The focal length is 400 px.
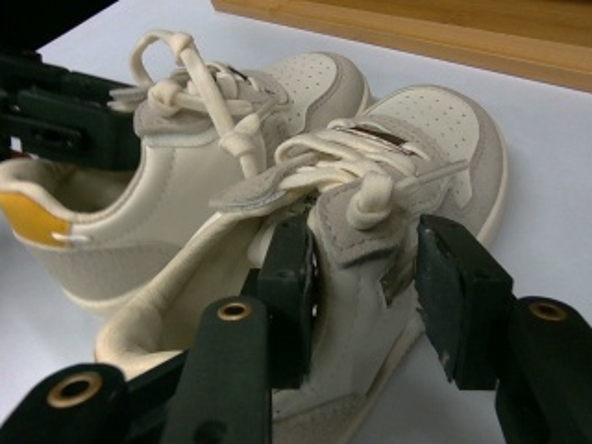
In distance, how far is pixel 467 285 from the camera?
0.233 ft

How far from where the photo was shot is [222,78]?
0.158m

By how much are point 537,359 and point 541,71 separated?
0.182 m

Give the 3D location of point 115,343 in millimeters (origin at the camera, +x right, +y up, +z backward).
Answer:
(-41, -28, -95)

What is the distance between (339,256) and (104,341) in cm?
5.7

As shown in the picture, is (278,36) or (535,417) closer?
(535,417)

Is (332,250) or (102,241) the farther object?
(102,241)

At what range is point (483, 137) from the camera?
14.5 centimetres

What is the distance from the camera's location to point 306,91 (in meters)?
0.175

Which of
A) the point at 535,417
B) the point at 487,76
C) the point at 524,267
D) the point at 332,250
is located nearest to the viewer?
the point at 535,417

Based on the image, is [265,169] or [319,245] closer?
[319,245]

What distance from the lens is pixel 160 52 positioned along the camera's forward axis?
1.089 feet

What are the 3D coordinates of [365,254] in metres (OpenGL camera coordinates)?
(0.016, -0.007, -0.091)

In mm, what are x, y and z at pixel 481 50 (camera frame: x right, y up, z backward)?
(99, 91, -205)

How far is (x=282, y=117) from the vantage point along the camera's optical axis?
162mm

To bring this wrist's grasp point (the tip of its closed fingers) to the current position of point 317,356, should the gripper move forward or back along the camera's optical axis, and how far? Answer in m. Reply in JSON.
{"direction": "back", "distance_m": 0.021}

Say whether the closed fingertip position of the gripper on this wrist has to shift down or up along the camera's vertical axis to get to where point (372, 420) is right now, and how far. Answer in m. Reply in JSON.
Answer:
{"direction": "down", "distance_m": 0.052}

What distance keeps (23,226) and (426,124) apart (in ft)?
0.432

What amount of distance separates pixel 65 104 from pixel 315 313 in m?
0.107

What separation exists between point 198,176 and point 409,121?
77 mm

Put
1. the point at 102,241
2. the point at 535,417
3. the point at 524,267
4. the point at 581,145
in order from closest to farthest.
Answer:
1. the point at 535,417
2. the point at 102,241
3. the point at 524,267
4. the point at 581,145

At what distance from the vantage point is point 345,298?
0.090m

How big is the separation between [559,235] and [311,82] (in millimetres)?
120

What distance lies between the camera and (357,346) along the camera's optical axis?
0.312 ft

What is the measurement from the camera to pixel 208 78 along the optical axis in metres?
0.132

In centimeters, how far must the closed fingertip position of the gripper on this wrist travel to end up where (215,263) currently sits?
4.3

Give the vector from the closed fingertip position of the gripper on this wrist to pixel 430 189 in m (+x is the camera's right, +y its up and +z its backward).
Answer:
(0.022, 0.016, -0.008)
